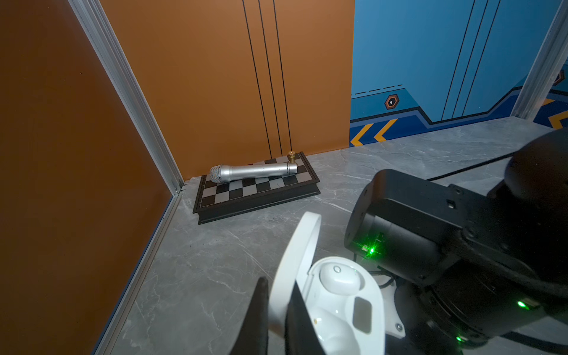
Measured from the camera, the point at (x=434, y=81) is 0.621 m away.
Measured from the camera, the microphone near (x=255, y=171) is 0.523 m away.
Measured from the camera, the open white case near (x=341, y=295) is 0.103 m away.
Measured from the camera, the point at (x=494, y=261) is 0.115 m away.
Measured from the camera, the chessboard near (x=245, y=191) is 0.503 m away.
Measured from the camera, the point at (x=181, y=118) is 0.601 m away.
